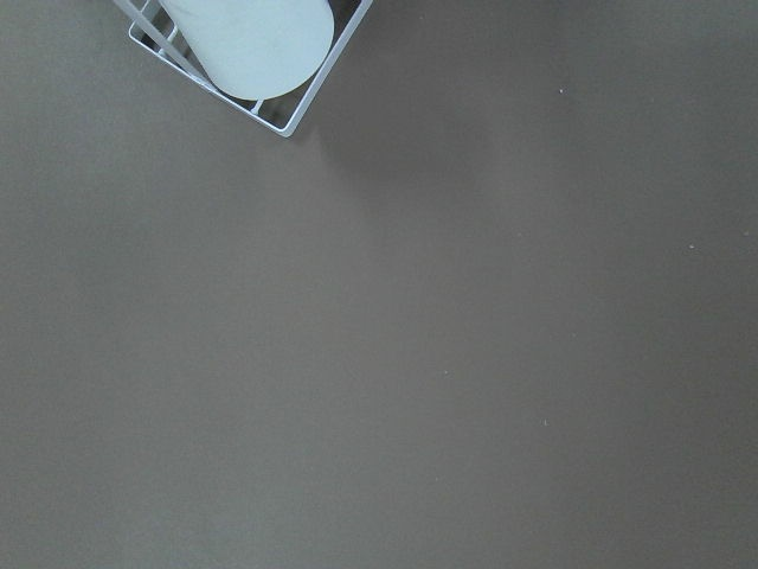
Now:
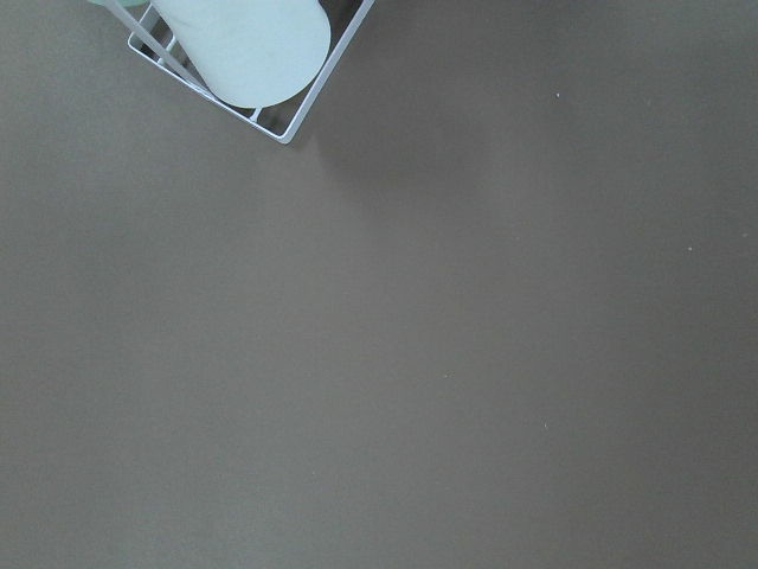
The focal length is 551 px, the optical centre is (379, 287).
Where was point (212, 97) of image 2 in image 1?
[213, 89]
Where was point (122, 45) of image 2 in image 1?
[123, 35]
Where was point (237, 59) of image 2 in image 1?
[239, 50]
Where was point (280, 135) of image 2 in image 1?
[281, 128]
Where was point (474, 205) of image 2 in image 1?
[475, 201]
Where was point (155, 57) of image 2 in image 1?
[156, 47]
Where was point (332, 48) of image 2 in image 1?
[335, 40]
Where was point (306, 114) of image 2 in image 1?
[307, 107]
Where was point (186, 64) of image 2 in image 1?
[187, 55]
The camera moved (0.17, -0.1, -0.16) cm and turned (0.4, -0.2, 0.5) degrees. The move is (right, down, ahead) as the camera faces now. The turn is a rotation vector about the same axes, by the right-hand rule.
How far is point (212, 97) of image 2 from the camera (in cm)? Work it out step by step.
Match in image 1: (213, 89)
Lens distortion: small
Without the rotation = (213, 89) rotated by (-0.4, 0.2, -0.5) degrees = (214, 95)
Shift in x = 214 - 212 = 2 px, too small to triangulate
Depth by eye: about 38.2 cm
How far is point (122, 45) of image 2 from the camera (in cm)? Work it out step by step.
Match in image 1: (123, 35)
Lens distortion: small
Without the rotation = (123, 35) rotated by (-0.4, 0.2, -0.5) degrees = (124, 42)
Shift in y = 42 - 45 = -3 px, too small to triangulate
Depth by eye: about 39.5 cm
